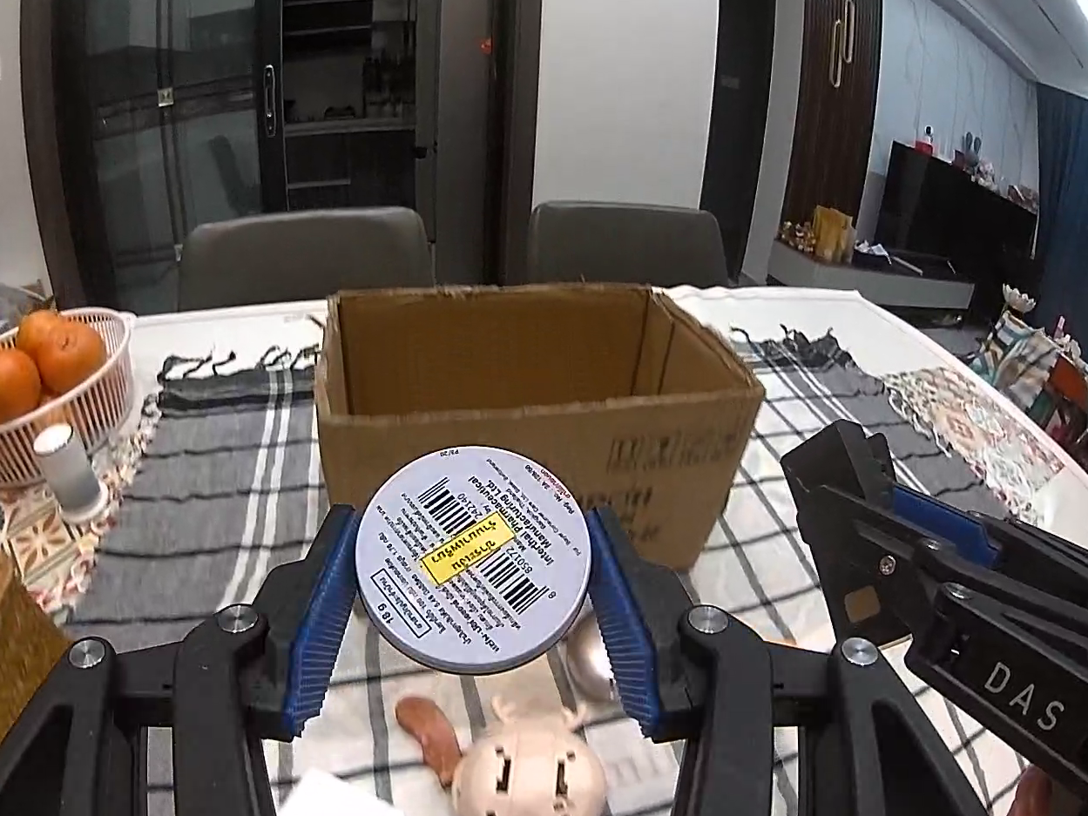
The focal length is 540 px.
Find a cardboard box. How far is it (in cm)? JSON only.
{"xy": [673, 437], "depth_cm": 25.4}
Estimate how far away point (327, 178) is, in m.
3.185
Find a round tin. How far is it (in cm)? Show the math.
Pixel: (475, 559)
Opposite edges: (357, 573), (589, 547)
Span in pixels = sqrt((589 - 357)**2 + (573 - 547)**2) = 233 px
Actual span ~ 4.7 cm
Depth = focal length * actual span / span in pixels = 540 * 4.7 / 233 = 10.9 cm
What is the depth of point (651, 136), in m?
1.461
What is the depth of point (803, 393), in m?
0.537
